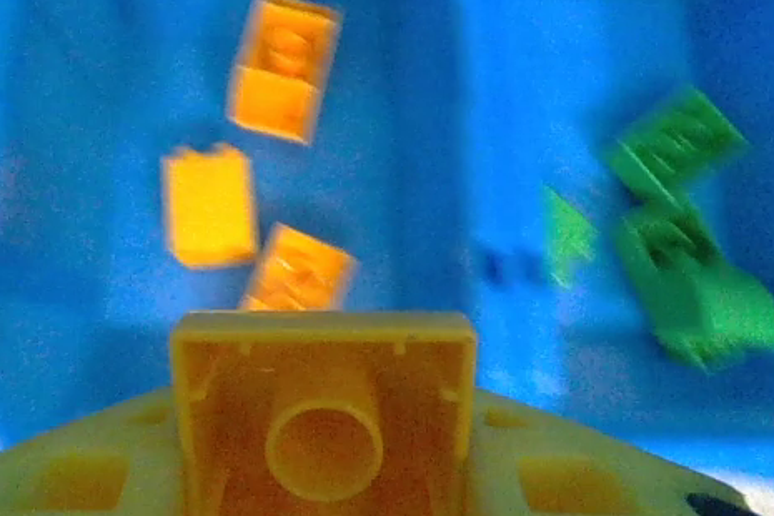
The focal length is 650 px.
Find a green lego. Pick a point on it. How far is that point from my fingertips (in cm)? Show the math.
Where the fingertips would meet: pixel (324, 423), depth ≈ 9.3 cm
Green lego: pixel (709, 312), depth ≈ 23.1 cm
Forward = object depth - fingertip depth = 23.1 - 9.3 = 13.8 cm
Right of the fingertips ≈ 14.0 cm
Down from the fingertips ≈ 1.1 cm
Straight-line distance = √(forward² + right² + down²) = √(13.8² + 14.0² + 1.1²) = 19.7 cm
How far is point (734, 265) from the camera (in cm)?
28.3
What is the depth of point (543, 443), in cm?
7.2
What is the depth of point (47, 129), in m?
0.214
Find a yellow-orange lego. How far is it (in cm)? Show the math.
Location: (292, 35)
Opposite edges: (265, 131), (300, 1)
Span in pixels = √((300 - 265)² + (131 - 1)²) = 135 px
Real span ≈ 5.7 cm
Distance from the camera = focal length × real span / span in pixels = 650 × 5.7 / 135 = 27.4 cm
